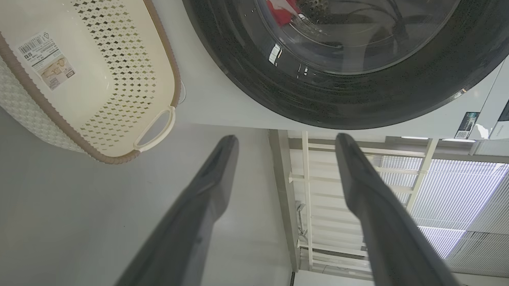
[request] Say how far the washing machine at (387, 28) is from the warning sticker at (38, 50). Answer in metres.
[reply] ~0.572 metres
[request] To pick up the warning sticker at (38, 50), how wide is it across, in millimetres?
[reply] About 51 millimetres across.
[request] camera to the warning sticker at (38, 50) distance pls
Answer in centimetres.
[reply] About 37.9 centimetres.
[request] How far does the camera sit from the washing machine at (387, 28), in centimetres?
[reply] Its depth is about 41.9 centimetres.
